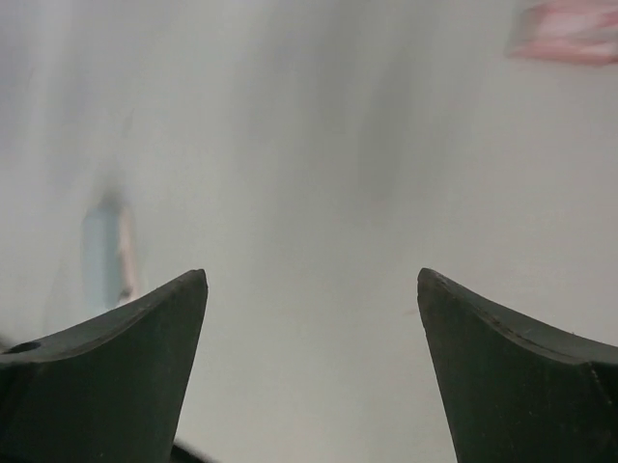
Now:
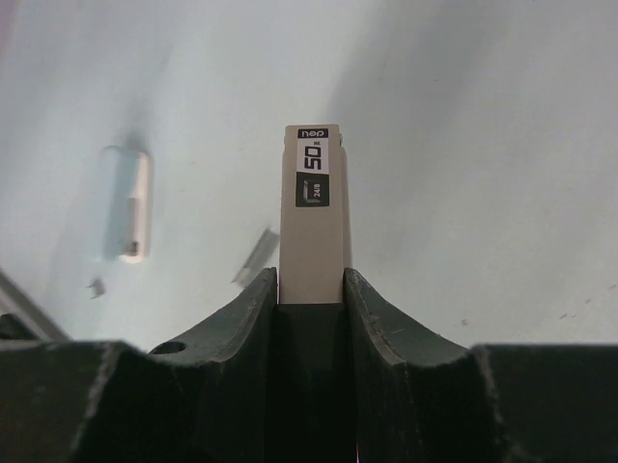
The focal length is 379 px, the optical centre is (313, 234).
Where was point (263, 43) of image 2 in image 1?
[223, 103]
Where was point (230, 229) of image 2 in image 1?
[216, 265]
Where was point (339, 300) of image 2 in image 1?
moved
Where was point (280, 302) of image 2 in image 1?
moved
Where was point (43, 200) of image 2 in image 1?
[20, 256]
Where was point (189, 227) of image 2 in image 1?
[178, 267]
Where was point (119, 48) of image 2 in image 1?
[79, 108]
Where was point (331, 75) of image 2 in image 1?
[288, 129]
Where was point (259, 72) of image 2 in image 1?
[223, 128]
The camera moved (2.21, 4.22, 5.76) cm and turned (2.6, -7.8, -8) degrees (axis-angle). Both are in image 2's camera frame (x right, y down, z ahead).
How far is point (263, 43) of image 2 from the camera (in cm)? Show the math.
In image 1: (223, 103)
Lens distortion: small
With the camera's turn undone = (223, 103) rotated by (-2.6, 7.8, 8) degrees = (294, 117)
Parallax in y = 117 − 43 = 74 px
Pixels from centre = 117 − 234 = -117 px
Depth = (focal length × move down − pixels from centre × move ahead) / parallax = (379 × 4.22 − (-117) × 5.76) / 74 = (1599.38 − (-673.92)) / 74 = 2273.3 / 74 = 30.7 cm
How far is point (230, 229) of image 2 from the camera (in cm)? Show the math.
In image 1: (216, 265)
Lens distortion: small
With the camera's turn undone = (216, 265) rotated by (-2.6, 7.8, 8) degrees = (265, 271)
Parallax in y = 271 − 229 = 42 px
Pixels from centre = 271 − 234 = 37 px
Depth = (focal length × move down − pixels from centre × move ahead) / parallax = (379 × 4.22 − 37 × 5.76) / 42 = (1599.38 − 213.12) / 42 = 1386.26 / 42 = 33.0 cm
